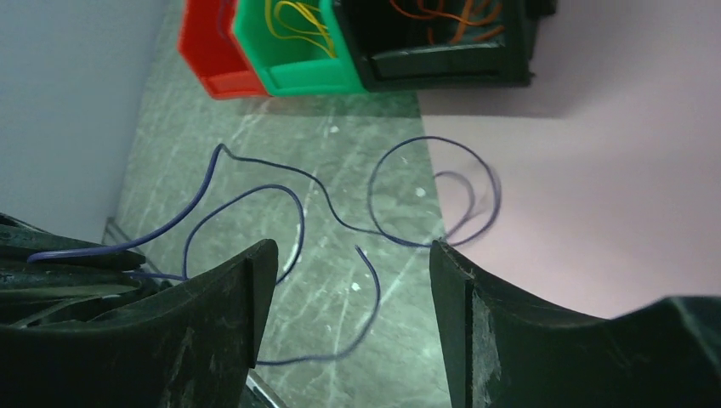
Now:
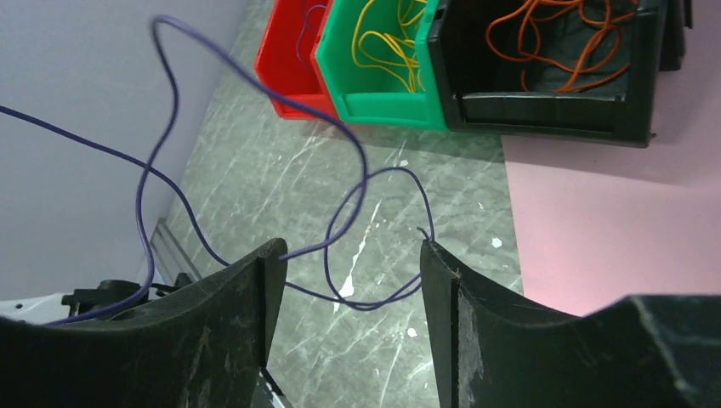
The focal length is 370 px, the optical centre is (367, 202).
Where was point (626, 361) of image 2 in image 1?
on the gripper
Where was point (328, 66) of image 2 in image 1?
[248, 41]
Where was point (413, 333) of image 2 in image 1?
[357, 287]
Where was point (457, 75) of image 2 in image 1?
[365, 36]
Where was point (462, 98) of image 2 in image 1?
[371, 58]
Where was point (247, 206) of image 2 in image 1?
[194, 193]
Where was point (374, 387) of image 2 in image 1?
[328, 342]
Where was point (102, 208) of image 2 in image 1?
[42, 214]
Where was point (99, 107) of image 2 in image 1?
[18, 107]
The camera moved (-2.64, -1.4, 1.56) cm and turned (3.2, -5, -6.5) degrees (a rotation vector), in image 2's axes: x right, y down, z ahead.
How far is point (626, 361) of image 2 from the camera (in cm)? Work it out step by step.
In image 1: it moves with the camera, so can't triangulate
Depth ≈ 3.6 cm
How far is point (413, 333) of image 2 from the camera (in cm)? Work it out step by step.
In image 1: (357, 287)
Lens distortion: small
With the camera's turn undone = (357, 287) rotated by (-3.2, 5, 6.5) degrees = (378, 309)
Parallax in x = 378 - 413 = -35 px
Pixels from centre = 378 - 367 = 11 px
Depth = (focal length · move right - pixels from centre · move ahead) / parallax = (370 · (-2.64) - 11 · 1.56) / (-35) = (-976.8 - 17.16) / (-35) = -993.96 / (-35) = 28.4 cm
